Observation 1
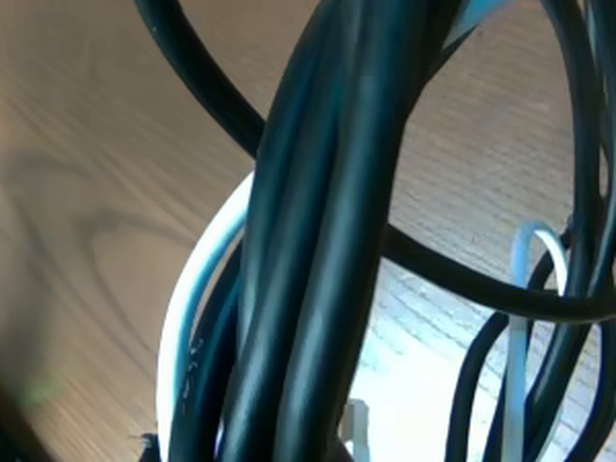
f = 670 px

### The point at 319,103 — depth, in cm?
6.7 cm

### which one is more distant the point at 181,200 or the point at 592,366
The point at 181,200

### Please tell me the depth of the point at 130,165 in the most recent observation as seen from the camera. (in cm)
38.1 cm

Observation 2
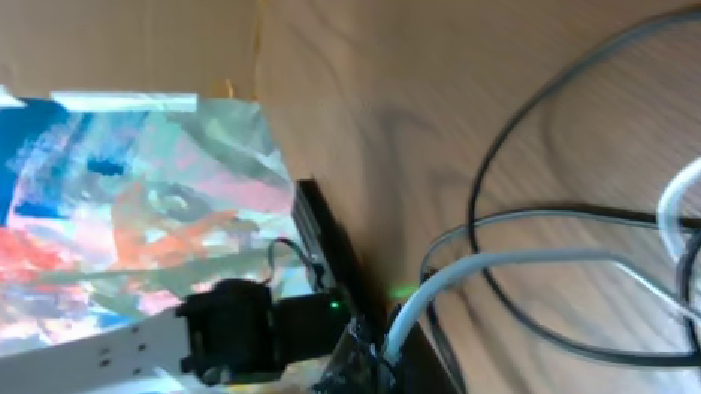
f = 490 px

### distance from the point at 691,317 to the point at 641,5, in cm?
13.4 cm

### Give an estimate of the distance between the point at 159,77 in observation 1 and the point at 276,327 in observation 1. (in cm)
32.5 cm

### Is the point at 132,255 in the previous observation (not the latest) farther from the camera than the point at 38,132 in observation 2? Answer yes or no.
No

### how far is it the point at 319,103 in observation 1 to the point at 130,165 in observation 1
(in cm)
33.3 cm

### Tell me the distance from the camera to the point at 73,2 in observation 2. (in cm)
74.2 cm

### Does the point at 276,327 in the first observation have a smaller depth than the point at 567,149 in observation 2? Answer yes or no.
Yes

